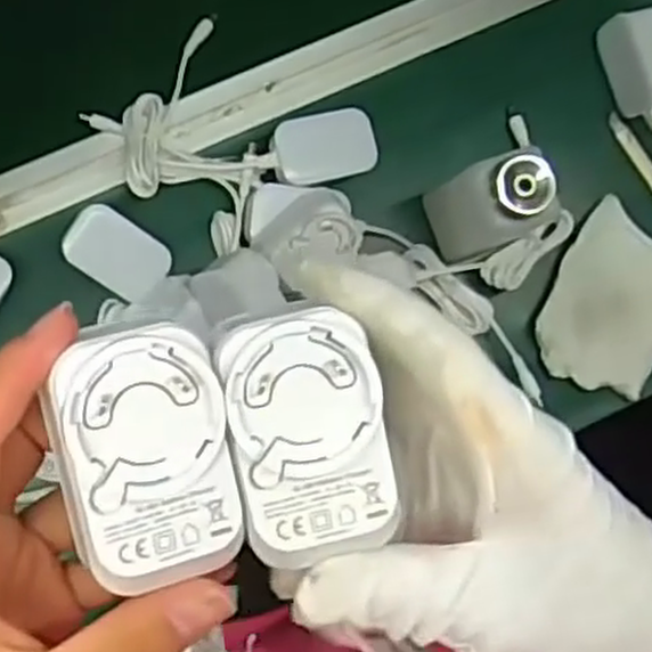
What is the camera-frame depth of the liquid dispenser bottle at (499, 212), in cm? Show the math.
Opposite edges: (430, 228), (556, 177)
Real size across the line of sight ≈ 8.9 cm
Size in pixels = √((556 - 430)² + (228 - 177)²) = 136 px
Focal length ≈ 880 px
Distance = focal length · real size / size in pixels = 880 · 8.9 / 136 = 57.6 cm
